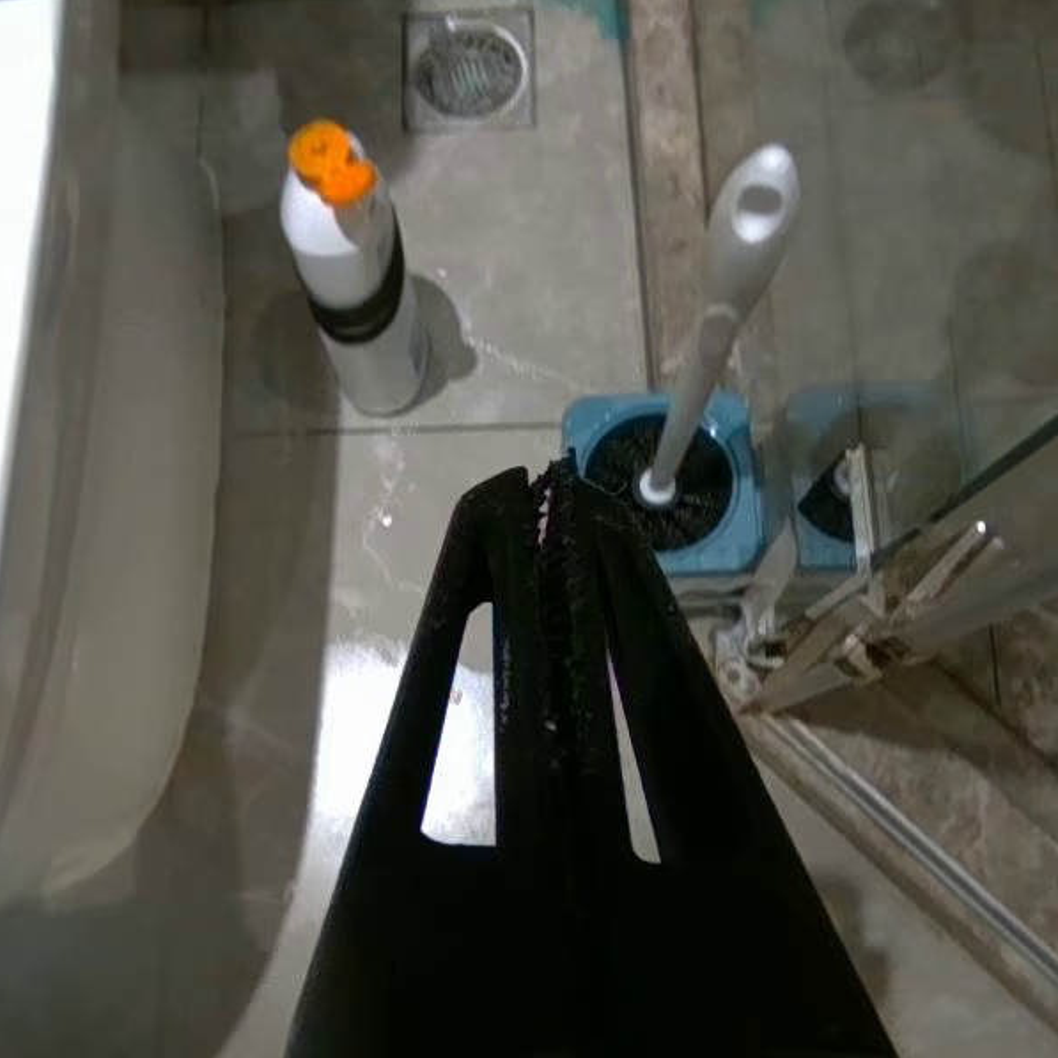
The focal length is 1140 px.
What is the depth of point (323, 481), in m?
0.791
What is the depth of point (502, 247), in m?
0.813
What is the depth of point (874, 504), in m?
0.408
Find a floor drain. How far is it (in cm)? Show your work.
Location: (463, 52)
Endpoints: (406, 72), (528, 67)
Apparent size = sqrt((528 - 406)^2 + (72 - 67)^2) = 122 px
Actual size: about 9.2 cm
Distance = focal length * actual size / apparent size = 1140 * 9.2 / 122 = 86.0 cm
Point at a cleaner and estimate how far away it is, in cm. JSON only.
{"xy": [337, 215], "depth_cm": 56.5}
